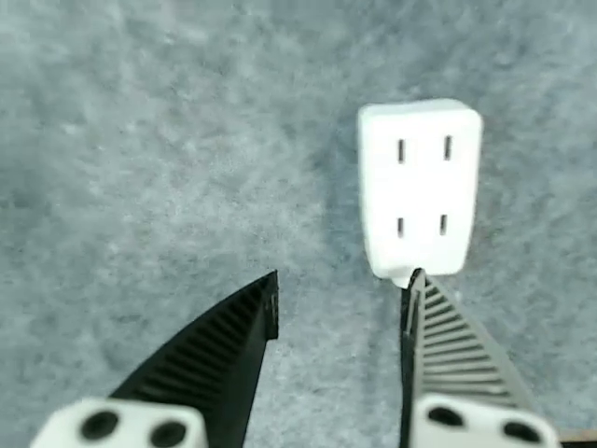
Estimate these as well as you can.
the surface at 380,101 distance to camera = 11.9 cm.
the white outlet at 420,187 z-depth = 12.0 cm.
the surface at 511,44 depth (from camera) = 11.2 cm.
the surface at 432,420 vs the surface at 213,172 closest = The surface at 432,420.
